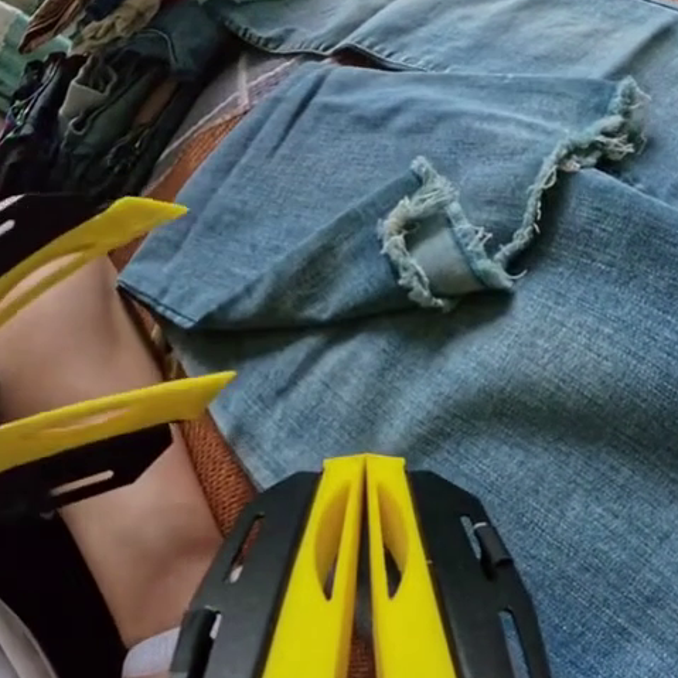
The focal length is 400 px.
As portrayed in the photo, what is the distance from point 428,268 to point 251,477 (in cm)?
16.5

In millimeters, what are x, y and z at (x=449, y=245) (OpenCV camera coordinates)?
(59, -54, 218)

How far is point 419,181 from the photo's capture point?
0.829 feet

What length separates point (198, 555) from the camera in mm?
213

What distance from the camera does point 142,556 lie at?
20.5cm

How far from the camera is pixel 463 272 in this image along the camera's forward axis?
8.24 inches

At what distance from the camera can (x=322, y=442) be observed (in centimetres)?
22.4

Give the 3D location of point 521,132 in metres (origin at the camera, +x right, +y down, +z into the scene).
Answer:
(0.107, -0.138, 0.227)

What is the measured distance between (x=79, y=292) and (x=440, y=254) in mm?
279

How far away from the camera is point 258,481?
0.762 feet

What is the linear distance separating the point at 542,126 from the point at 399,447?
22.1 cm

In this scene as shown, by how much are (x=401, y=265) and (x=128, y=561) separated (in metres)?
0.24

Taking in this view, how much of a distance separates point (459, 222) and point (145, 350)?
27.1cm

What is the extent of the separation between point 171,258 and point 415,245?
22.7 centimetres

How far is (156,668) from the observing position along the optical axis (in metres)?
0.16

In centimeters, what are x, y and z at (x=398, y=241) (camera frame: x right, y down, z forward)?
(3.3, -5.8, 23.6)

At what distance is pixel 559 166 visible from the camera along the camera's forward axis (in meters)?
0.20

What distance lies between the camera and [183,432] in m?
0.28
